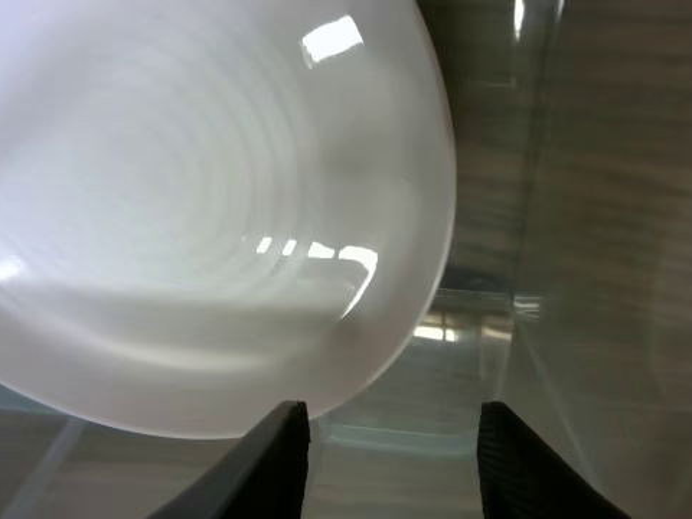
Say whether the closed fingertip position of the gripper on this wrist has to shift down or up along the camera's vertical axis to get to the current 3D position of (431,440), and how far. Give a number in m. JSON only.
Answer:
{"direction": "down", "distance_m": 0.043}

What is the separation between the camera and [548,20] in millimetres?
119

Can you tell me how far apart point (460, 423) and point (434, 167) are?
110 millimetres

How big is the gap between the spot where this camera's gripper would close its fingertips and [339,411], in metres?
0.109

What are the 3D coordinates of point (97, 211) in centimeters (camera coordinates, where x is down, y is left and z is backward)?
(-1.6, 8.1, -15.9)

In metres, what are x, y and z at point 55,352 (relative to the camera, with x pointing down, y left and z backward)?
(0.035, 0.107, -0.182)

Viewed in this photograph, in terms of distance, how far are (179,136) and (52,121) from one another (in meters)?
0.038

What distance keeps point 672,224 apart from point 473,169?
2.55 inches

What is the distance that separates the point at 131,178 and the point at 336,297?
0.248 ft

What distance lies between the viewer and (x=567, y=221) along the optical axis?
0.143 metres

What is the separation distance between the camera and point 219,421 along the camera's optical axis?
0.179m

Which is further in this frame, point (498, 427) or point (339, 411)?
point (339, 411)

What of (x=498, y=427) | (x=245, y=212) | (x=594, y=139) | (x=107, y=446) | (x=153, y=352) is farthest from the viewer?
(x=107, y=446)

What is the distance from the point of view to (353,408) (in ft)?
0.644

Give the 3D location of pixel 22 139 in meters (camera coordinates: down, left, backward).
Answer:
(-0.036, 0.097, -0.148)

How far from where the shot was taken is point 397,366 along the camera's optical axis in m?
0.182

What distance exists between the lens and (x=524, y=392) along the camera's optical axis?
6.97 inches

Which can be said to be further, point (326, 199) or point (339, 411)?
point (339, 411)

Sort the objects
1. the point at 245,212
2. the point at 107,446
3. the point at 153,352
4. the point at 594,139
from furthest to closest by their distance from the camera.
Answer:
the point at 107,446
the point at 153,352
the point at 245,212
the point at 594,139

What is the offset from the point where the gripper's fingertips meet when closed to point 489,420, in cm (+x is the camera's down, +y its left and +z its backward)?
(-0.5, -1.8, 1.1)

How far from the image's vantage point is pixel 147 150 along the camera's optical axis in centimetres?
14.6

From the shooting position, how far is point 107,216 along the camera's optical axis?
160mm

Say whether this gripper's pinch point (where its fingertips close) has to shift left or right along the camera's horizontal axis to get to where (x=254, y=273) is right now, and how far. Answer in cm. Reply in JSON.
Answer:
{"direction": "left", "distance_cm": 3.9}

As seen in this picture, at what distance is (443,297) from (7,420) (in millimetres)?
219

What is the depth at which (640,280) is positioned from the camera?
5.80 inches

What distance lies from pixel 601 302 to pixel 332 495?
154 millimetres

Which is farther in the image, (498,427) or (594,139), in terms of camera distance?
(594,139)
